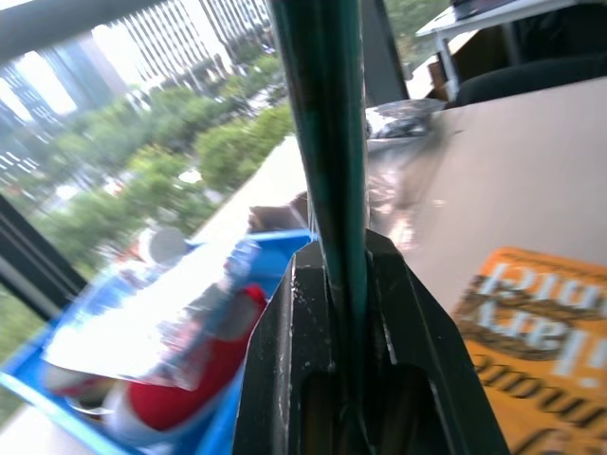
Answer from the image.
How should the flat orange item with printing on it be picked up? Lift it gently by an edge so that it does not bend or crease.
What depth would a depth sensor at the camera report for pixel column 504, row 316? 261 mm
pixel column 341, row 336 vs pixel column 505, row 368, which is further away Pixel column 505, row 368
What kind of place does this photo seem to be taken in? It seems to be an indoor room beside a window, with trees and tall buildings outside.
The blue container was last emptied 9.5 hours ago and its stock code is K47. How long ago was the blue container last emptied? It was last emptied 9.5 hours ago.
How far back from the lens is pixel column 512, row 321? 255 mm
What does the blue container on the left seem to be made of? Probably plastic
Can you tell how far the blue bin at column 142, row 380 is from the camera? 296 mm
